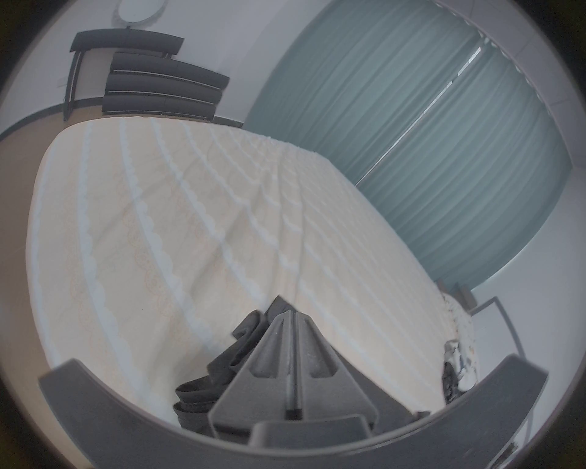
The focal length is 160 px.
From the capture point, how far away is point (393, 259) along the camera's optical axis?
1.999ft

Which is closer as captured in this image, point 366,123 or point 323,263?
point 323,263

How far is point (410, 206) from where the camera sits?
1214mm

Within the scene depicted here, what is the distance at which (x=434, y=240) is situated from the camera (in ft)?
3.84

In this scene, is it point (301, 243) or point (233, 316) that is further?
point (301, 243)

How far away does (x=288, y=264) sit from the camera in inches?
9.55

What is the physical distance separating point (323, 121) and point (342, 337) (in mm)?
1735

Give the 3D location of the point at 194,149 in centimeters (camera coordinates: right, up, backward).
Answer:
(-21.3, 18.5, -28.6)

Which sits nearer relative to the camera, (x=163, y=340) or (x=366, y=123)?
(x=163, y=340)

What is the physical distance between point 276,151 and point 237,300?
0.55m

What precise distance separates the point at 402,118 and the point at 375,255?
4.467 ft

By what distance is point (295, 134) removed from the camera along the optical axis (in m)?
1.55

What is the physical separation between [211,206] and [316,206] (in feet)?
0.97

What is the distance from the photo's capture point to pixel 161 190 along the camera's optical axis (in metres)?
0.18

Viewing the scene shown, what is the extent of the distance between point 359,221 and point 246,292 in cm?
55.5

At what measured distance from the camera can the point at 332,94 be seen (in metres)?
1.21

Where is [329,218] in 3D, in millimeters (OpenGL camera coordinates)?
(107, 47, -447)

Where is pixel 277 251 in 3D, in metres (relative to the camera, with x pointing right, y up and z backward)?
(-0.024, -0.026, -0.244)

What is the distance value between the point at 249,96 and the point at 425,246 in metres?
2.54

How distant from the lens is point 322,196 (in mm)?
525

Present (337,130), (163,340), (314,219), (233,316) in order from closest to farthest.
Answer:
1. (163,340)
2. (233,316)
3. (314,219)
4. (337,130)

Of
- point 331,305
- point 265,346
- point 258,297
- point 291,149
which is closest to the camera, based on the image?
point 265,346

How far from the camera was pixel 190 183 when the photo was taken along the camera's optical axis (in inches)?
8.91
